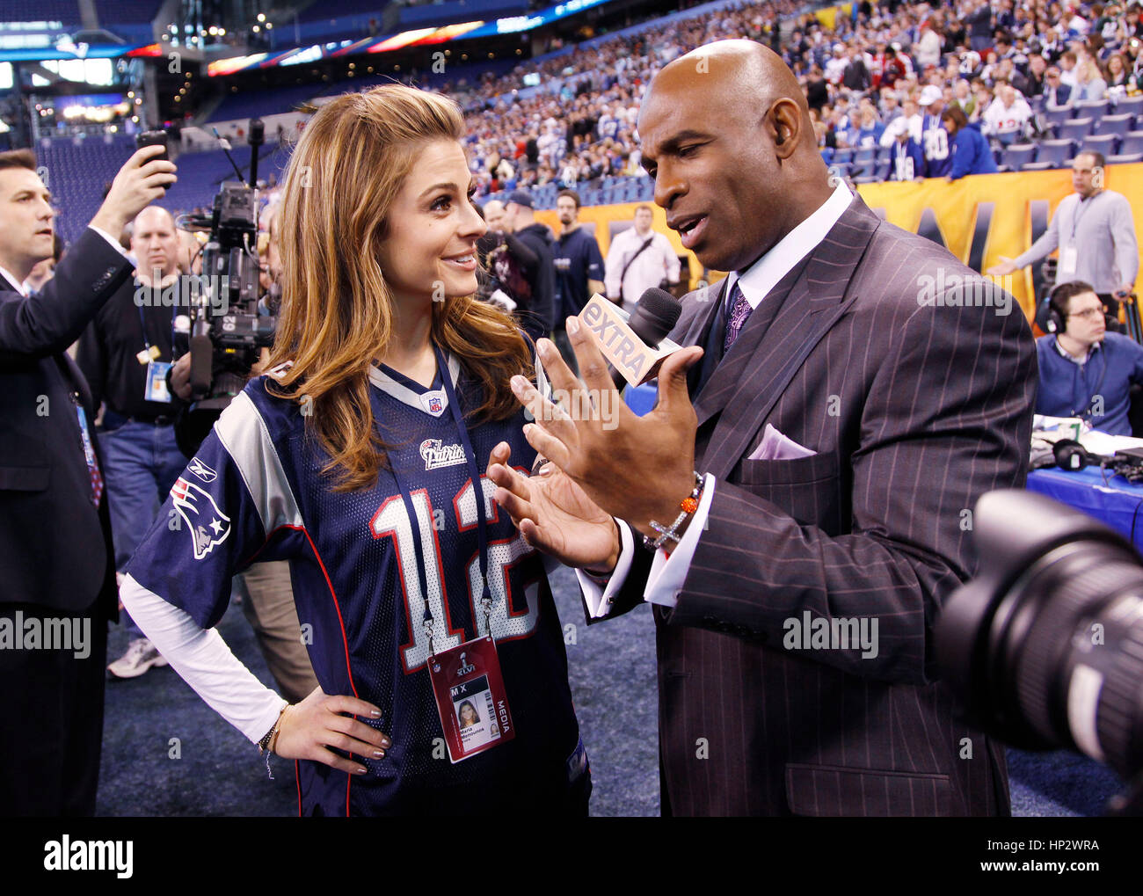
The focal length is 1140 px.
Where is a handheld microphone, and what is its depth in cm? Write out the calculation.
Pixel: (633, 334)
Endpoints: (605, 357), (675, 298)
Size in pixels = √((675 - 605)² + (357 - 298)²) = 92 px
Real size ≈ 10.9 cm
Depth = focal length × real size / size in pixels = 1140 × 10.9 / 92 = 135.1 cm
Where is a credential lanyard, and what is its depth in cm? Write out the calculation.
Pixel: (480, 512)
Endpoints: (434, 346), (434, 654)
Size in pixels = 654 - 346 = 308 px
Real size ≈ 46.3 cm
Depth = focal length × real size / size in pixels = 1140 × 46.3 / 308 = 171.4 cm
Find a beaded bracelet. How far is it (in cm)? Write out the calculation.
Pixel: (673, 527)
Endpoints: (651, 549), (704, 480)
Size in pixels = √((704 - 651)² + (549 - 480)²) = 87 px
Real size ≈ 10.1 cm
Depth = focal length × real size / size in pixels = 1140 × 10.1 / 87 = 132.3 cm
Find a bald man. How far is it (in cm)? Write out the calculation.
Pixel: (792, 469)
Endpoints: (753, 46), (821, 812)
Size in pixels = √((821 - 753)² + (812 - 46)²) = 769 px
Real size ≈ 96.8 cm
Depth = focal length × real size / size in pixels = 1140 × 96.8 / 769 = 143.5 cm
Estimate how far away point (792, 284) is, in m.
1.551
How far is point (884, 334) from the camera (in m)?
1.403
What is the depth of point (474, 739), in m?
1.679
